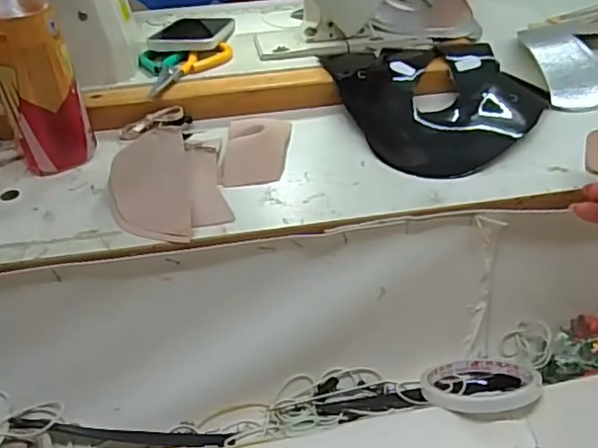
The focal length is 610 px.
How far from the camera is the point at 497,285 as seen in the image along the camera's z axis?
0.549 meters

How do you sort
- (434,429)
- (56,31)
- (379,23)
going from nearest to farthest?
(434,429) < (56,31) < (379,23)

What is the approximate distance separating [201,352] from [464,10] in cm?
59.8

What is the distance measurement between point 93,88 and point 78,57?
34mm

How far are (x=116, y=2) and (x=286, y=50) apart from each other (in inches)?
7.61

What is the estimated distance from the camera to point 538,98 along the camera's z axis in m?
0.611

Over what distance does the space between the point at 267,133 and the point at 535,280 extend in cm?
28.1

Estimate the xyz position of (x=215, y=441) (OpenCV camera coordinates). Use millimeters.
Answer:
(-66, 173, 480)

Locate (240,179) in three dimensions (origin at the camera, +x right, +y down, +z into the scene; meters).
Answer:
(-0.052, -0.039, 0.537)

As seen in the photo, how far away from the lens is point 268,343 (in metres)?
0.501

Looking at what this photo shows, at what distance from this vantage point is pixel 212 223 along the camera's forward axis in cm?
48.5

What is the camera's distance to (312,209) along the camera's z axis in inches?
19.84

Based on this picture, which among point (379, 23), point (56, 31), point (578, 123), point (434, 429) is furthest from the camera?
point (379, 23)

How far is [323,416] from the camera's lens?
489 millimetres

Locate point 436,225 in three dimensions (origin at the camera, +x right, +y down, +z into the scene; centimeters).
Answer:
(11.5, 0.2, 50.7)

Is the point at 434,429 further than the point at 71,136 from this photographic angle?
No

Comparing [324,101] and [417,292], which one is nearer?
[417,292]

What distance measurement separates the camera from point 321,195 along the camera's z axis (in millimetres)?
521

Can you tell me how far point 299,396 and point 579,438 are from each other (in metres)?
0.216

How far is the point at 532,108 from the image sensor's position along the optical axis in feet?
1.965

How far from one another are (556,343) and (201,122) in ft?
1.274

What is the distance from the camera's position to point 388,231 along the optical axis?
50.3cm

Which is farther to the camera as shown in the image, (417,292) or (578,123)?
(578,123)
